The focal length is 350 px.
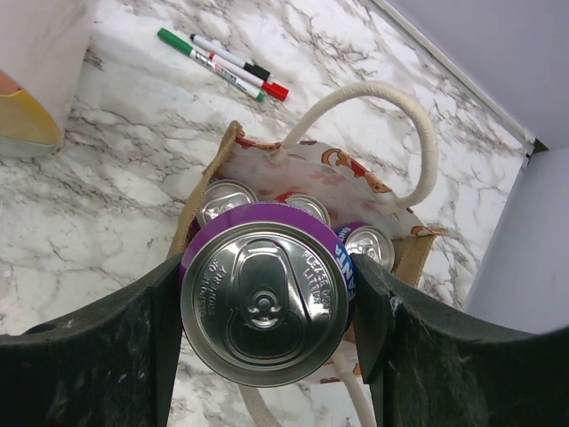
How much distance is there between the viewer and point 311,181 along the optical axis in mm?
336

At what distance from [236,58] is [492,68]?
40.3 cm

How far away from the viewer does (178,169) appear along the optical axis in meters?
0.396

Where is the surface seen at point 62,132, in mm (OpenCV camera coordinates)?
(-178, -65, 276)

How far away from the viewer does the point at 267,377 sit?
0.115 metres

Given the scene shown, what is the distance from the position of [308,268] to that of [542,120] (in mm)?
638

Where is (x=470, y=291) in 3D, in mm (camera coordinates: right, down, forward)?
(275, 114, 519)

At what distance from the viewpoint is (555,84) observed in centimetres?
51.2

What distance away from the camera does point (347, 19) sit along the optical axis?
0.500 meters

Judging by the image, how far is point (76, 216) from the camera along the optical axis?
1.173 ft

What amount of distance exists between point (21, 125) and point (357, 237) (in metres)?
0.282

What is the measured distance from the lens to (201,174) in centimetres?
40.3

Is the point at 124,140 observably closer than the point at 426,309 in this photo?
No

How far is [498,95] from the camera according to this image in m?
0.572

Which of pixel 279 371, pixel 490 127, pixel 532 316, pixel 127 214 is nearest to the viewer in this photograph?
pixel 279 371

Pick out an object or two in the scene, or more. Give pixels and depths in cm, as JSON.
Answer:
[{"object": "canvas bag", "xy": [234, 141], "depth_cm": 26.2}, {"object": "beverage", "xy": [264, 302], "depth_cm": 11.3}]

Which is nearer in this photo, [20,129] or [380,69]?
[20,129]

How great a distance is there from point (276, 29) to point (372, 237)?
310 mm
